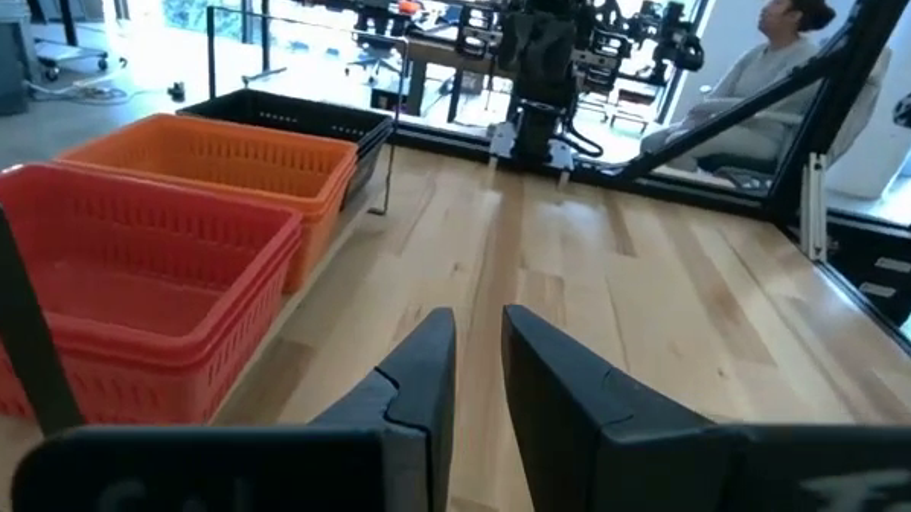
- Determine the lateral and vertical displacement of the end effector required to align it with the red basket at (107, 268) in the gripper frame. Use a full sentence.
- To line the gripper up with the red basket at (107, 268) in its own frame, it should move 200 mm to the left and 56 mm down.
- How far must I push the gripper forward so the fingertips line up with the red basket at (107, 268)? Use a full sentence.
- Projected onto the approach axis, the distance from the fingertips to the red basket at (107, 268) comes to 166 mm.
